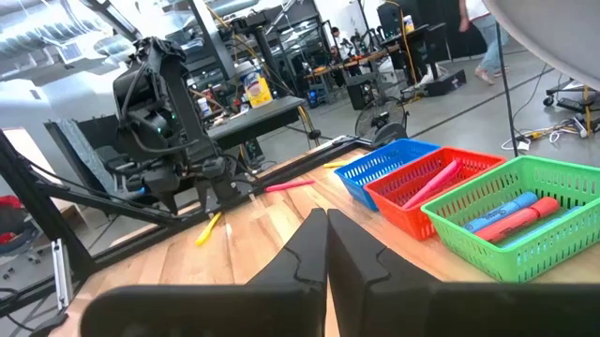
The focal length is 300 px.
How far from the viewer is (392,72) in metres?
5.106

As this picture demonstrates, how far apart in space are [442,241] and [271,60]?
50.51 inches

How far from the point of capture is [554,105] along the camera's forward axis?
8.717ft

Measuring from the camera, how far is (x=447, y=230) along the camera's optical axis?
31.2cm

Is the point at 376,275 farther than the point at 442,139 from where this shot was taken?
No

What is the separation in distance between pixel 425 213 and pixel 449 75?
15.947 feet

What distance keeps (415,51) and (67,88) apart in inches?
215.85

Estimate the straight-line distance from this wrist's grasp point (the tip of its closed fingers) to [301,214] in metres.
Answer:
0.473

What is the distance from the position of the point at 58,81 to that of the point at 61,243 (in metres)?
5.392

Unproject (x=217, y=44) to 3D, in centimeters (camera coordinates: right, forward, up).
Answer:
(-29.6, 111.1, 46.9)

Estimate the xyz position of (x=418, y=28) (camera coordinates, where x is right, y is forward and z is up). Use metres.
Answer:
(1.775, 4.405, 2.099)

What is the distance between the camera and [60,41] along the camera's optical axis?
4117 millimetres

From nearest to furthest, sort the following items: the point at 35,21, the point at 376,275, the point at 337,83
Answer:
the point at 376,275 → the point at 35,21 → the point at 337,83

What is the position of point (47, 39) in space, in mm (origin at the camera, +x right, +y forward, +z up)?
(-3375, 4047, 1783)

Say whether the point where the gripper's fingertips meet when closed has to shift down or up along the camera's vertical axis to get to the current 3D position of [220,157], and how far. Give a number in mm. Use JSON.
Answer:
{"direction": "up", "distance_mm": 51}

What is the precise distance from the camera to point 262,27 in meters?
1.292

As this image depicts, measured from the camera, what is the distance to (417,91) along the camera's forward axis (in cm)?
468.3

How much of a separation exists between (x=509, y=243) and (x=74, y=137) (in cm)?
590.8

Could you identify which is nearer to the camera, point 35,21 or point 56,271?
point 56,271

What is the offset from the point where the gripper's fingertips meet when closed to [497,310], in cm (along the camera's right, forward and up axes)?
(1.3, -7.4, 0.2)

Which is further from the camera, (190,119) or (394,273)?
(190,119)

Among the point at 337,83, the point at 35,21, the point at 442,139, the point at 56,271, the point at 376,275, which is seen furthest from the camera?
the point at 337,83

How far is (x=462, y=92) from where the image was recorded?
4157mm

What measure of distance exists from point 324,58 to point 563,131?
12.137 ft

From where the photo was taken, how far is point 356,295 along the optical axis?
0.224ft

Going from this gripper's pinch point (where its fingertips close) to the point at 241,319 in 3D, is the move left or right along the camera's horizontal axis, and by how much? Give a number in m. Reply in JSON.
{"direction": "left", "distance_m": 0.017}

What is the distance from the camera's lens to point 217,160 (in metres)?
0.708
